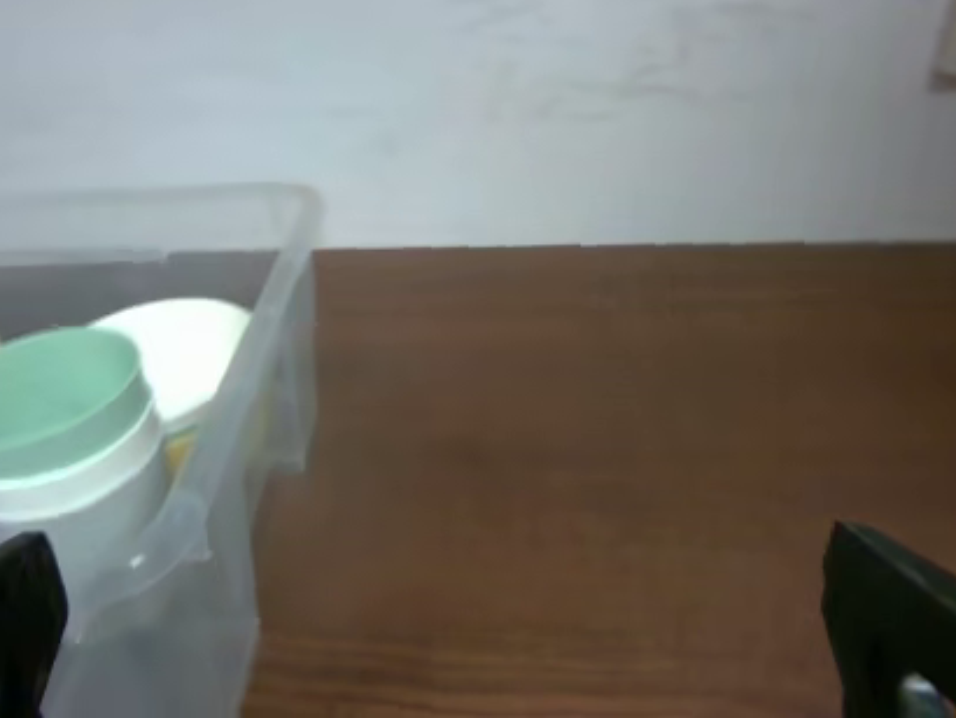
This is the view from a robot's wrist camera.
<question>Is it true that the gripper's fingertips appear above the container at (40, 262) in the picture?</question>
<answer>Nope</answer>
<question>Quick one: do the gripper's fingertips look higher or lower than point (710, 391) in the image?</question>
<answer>Lower</answer>
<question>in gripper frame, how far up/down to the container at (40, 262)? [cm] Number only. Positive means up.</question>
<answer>-9.8</answer>
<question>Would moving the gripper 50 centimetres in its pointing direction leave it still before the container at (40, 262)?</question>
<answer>Nope</answer>
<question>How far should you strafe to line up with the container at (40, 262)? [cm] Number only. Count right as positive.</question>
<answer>-23.2</answer>
